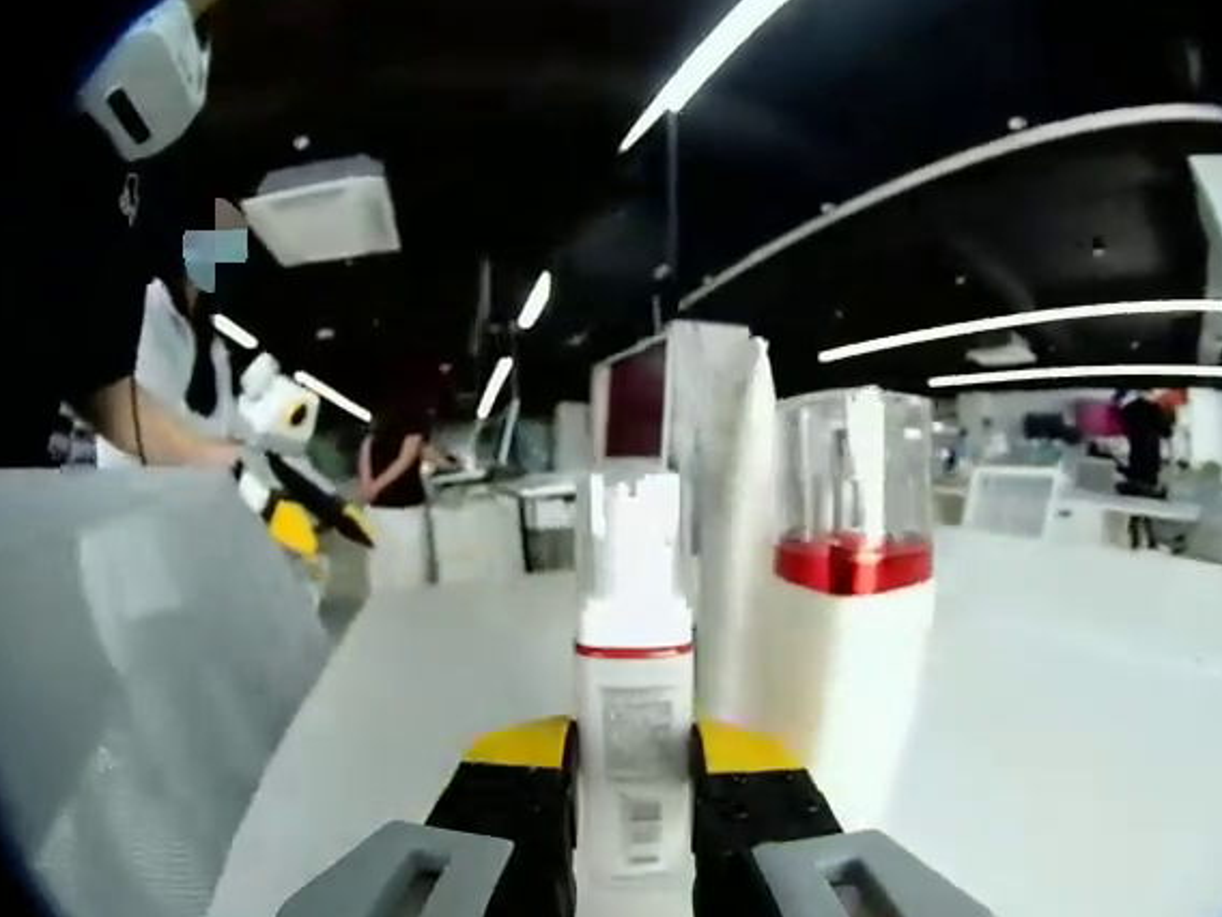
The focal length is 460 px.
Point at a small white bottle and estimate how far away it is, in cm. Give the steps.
Location: (633, 651)
Opposite edges: (577, 672), (691, 672)
Span in pixels = 691 - 577 = 114 px
Actual span ≈ 2.6 cm
Depth = focal length × actual span / span in pixels = 460 × 2.6 / 114 = 10.5 cm
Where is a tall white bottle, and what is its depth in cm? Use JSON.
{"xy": [842, 610], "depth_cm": 9.8}
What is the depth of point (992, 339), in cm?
363.3
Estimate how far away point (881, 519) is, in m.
0.102
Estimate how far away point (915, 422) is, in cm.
10.1
